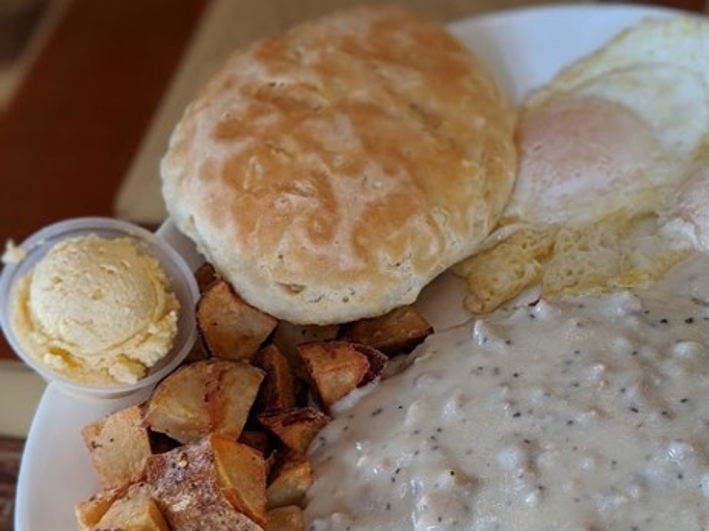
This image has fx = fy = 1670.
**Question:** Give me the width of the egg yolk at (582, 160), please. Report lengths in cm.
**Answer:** 5

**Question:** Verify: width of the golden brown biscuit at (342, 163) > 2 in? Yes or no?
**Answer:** Yes

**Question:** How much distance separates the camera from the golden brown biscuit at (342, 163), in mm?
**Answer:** 494

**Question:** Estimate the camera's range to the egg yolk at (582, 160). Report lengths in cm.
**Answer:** 51

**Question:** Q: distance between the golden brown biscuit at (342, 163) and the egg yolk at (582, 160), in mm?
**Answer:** 75

